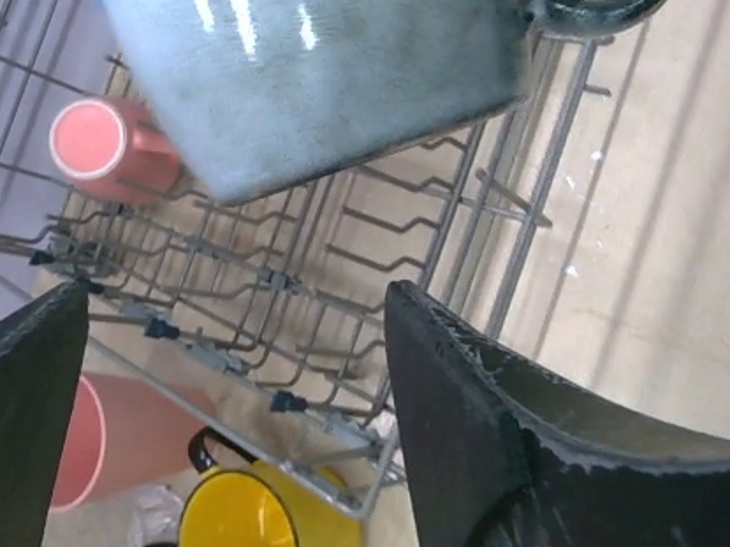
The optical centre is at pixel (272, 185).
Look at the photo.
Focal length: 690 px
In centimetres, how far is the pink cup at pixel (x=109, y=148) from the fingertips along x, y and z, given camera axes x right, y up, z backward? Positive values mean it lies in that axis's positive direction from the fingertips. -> (-10.4, 5.0, -32.3)
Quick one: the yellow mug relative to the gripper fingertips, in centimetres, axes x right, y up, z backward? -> (0.0, -21.7, -31.7)
